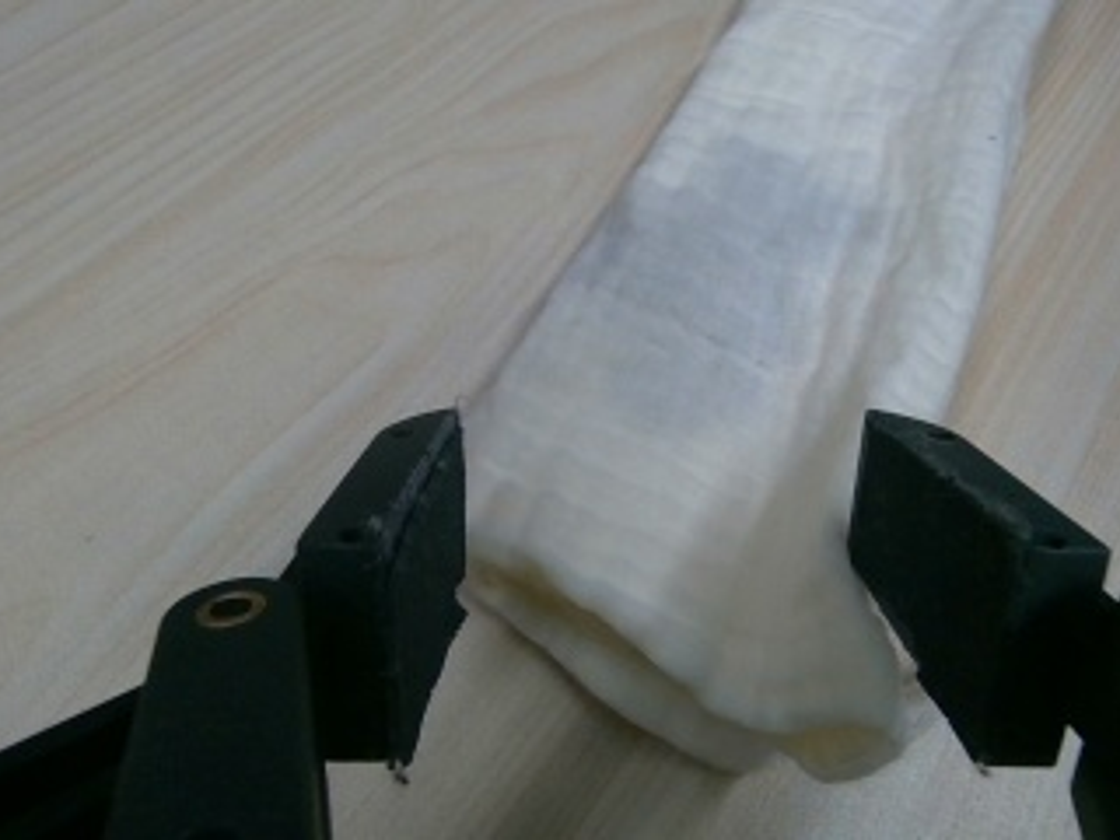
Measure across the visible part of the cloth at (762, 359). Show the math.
True size ≈ 7.9 cm
Endpoints: (535, 313), (950, 398)
Size in pixels = sqrt((950 - 535)^2 + (398 - 313)^2) = 424 px
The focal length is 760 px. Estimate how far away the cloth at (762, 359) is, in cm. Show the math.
Distance = focal length * true size / size in pixels = 760 * 7.9 / 424 = 14.2 cm
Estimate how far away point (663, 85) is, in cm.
19.2
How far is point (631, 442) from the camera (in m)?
0.128
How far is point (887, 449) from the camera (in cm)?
9.2
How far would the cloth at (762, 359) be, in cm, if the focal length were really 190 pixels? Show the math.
Distance = focal length * true size / size in pixels = 190 * 7.9 / 424 = 3.5 cm
